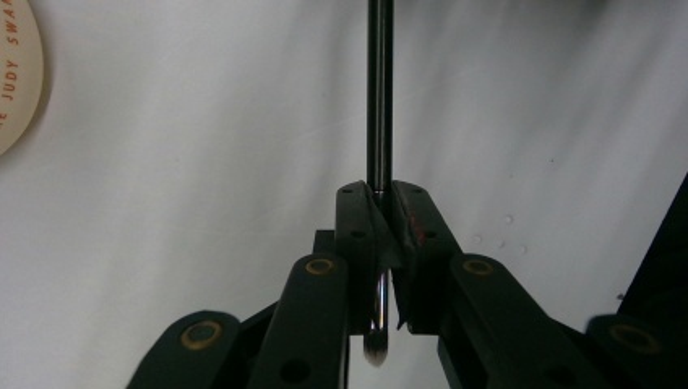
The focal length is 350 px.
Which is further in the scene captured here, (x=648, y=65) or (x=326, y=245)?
(x=648, y=65)

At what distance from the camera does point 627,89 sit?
0.137m

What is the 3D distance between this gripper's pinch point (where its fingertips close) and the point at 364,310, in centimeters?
4.0

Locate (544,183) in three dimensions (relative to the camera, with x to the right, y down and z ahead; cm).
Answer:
(8.2, -0.4, 14.4)

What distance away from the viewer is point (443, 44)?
0.139 meters

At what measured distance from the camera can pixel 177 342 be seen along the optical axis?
0.056 metres

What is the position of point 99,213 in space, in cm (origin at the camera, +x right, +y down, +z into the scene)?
(-11.1, 0.8, 15.8)

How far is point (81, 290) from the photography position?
0.164m

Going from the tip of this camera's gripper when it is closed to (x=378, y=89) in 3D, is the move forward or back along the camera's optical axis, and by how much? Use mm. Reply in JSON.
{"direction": "back", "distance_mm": 18}

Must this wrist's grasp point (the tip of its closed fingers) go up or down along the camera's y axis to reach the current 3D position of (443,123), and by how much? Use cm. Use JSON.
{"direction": "up", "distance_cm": 3.6}

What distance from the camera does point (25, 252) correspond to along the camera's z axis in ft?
0.536

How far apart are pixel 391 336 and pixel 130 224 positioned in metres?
0.128

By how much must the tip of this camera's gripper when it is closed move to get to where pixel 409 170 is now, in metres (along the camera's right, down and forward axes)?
(0.018, -0.017, 0.033)

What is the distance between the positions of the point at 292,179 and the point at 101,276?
4.02 inches

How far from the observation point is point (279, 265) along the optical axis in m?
0.156

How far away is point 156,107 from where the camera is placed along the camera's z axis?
15.0cm

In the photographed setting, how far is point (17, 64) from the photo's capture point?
130 mm

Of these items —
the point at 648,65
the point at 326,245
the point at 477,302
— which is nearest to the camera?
the point at 477,302

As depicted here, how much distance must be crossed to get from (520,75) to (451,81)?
0.027 metres

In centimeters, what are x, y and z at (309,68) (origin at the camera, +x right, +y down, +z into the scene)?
(-1.4, -5.1, 14.3)

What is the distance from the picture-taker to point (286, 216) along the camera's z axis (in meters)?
0.153

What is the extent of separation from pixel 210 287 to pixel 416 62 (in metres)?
0.132

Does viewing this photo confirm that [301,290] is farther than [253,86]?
No

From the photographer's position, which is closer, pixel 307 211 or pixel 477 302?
pixel 477 302

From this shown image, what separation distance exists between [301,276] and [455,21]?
119 mm

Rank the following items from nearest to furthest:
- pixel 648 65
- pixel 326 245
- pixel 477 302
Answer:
pixel 477 302 → pixel 326 245 → pixel 648 65

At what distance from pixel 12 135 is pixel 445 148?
174 millimetres
